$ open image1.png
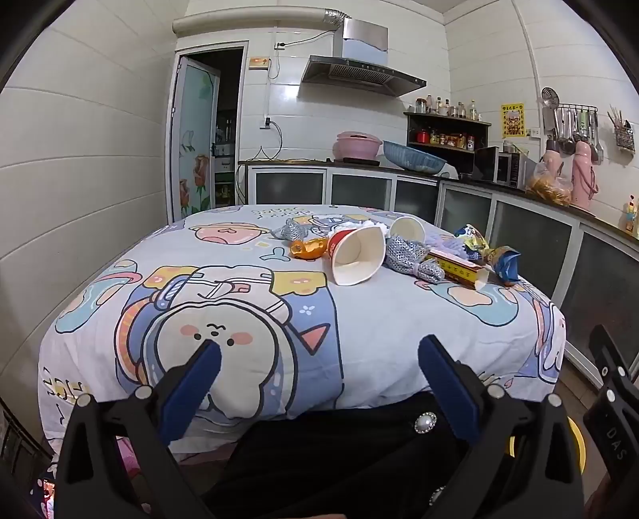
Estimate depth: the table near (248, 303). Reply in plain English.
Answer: The camera is 10 inches from the table near (248, 303).
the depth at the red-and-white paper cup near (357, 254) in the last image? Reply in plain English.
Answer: Maybe 13 inches.
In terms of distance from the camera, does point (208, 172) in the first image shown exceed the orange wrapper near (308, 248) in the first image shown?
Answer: yes
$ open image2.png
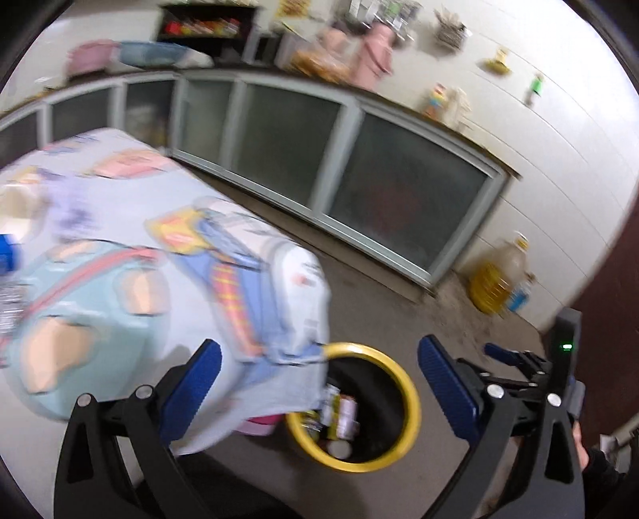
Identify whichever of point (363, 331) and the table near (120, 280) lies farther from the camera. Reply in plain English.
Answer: That would be point (363, 331).
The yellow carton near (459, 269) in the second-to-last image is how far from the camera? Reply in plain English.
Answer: About 13 inches.
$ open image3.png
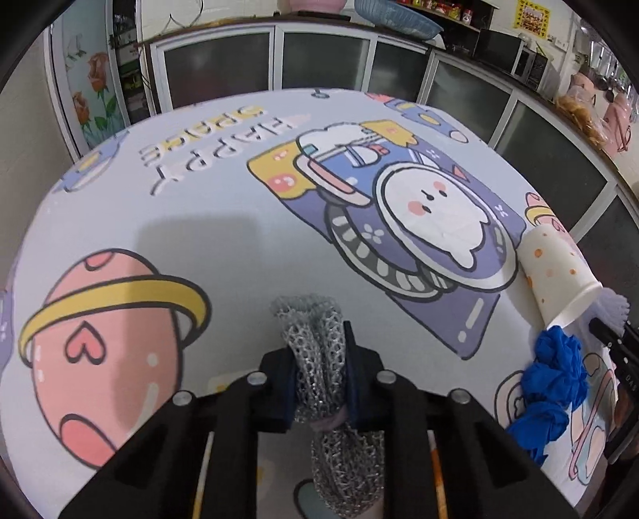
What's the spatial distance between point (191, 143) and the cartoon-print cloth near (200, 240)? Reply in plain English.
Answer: Roughly 6 inches in a straight line.
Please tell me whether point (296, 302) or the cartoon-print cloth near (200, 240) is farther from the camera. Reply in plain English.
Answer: The cartoon-print cloth near (200, 240), by depth.
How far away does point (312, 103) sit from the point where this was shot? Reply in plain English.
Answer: 12 inches from the camera.
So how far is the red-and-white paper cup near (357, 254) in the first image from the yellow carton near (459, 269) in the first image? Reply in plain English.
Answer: Just about 6 inches.
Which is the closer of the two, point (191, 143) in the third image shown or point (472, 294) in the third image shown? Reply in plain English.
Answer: It looks like point (472, 294) in the third image shown is nearer.
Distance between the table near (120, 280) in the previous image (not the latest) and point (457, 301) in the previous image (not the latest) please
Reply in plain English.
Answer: Approximately 56 inches.
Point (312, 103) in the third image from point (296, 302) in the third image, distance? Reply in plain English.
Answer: Close to 13 inches.
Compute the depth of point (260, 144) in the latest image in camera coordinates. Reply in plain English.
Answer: That's 9 inches.
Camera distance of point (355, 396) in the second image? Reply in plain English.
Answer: Looks like 22 inches.
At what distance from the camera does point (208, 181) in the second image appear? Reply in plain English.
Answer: That's 50 inches.
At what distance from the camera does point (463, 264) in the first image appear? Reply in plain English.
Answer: Point (463, 264) in the first image sits about 12 inches away.
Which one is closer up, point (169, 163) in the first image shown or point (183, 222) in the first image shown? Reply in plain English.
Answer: Looks like point (183, 222) in the first image shown.
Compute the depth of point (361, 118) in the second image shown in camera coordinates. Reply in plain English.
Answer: Looks like 31 inches.
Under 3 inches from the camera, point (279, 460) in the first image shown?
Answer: no
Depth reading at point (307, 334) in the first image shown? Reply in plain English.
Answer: Around 9 inches.
